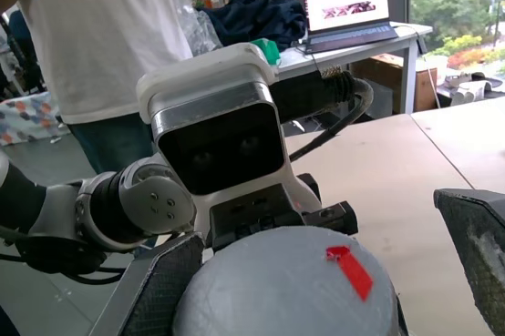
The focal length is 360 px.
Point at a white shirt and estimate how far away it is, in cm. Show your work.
Pixel: (97, 39)
Opposite edges: (40, 61), (179, 26)
Size in pixels = √((179 − 40)² + (61 − 26)²) = 143 px
Physical size ≈ 37.0 cm
Depth = focal length × physical size ÷ size in pixels = 360 × 37.0 ÷ 143 = 93.1 cm
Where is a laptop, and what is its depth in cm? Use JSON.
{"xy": [337, 17], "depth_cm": 136.2}
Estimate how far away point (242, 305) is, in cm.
7.5
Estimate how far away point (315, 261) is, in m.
0.08
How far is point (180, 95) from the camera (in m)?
0.12
